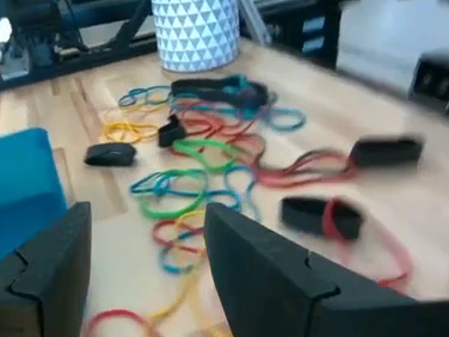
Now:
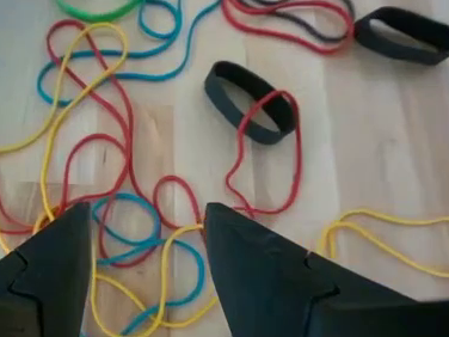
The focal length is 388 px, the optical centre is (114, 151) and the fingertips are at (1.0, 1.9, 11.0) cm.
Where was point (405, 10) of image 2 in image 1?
[369, 142]
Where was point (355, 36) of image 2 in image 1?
[355, 164]
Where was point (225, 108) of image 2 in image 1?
[307, 223]
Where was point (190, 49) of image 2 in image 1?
[255, 207]
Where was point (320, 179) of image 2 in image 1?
[413, 245]
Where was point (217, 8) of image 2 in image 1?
[257, 182]
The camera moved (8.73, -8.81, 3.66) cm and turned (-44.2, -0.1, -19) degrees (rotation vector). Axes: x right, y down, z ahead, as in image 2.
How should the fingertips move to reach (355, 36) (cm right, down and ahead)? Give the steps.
In image 1: (355, 164)
Lens distortion: small
Corrected for the turn = (355, 164) rotated by (44.2, 0.1, 19) degrees = (447, -76)
Shift in y = -76 - 36 = -112 px
Pixels from centre = -76 - 151 = -227 px
Depth = (focal length * move down - pixels from centre * move ahead) / shift = (388 * (-8.81) - (-227) * 3.66) / (-112) = (-3418.28 - (-830.82)) / (-112) = -2587.46 / (-112) = 23.1 cm
Right of the camera: about 14.5 cm
Down from the camera: about -6.9 cm
From the fingertips = (right, down, depth) - fingertips = (14.5, -6.9, 23.1) - (1.0, 1.9, 11.0) = (13.5, -8.8, 12.1) cm
If I closed now, would that point be between the fingertips? no
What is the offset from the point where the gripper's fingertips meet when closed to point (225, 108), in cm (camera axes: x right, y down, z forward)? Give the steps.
In image 1: (307, 223)
Lens distortion: small
Corrected for the turn = (307, 223) rotated by (44.2, 0.1, 19) degrees = (345, -26)
Shift in y = -26 - 108 = -134 px
Pixels from centre = -26 - 151 = -177 px
Depth = (focal length * move down - pixels from centre * move ahead) / shift = (388 * (-8.81) - (-177) * 3.66) / (-134) = (-3418.28 - (-647.82)) / (-134) = -2770.46 / (-134) = 20.7 cm
Right of the camera = (x - centre x) * depth / focal length = (225 - 114) * 20.7 / 388 = 5.9 cm
Down from the camera = (y - centre y) * depth / focal length = (108 - 151) * 20.7 / 388 = -2.3 cm
From the fingertips = (right, down, depth) - fingertips = (5.9, -2.3, 20.7) - (1.0, 1.9, 11.0) = (4.9, -4.2, 9.7) cm
If I closed now, would that point be between the fingertips? no
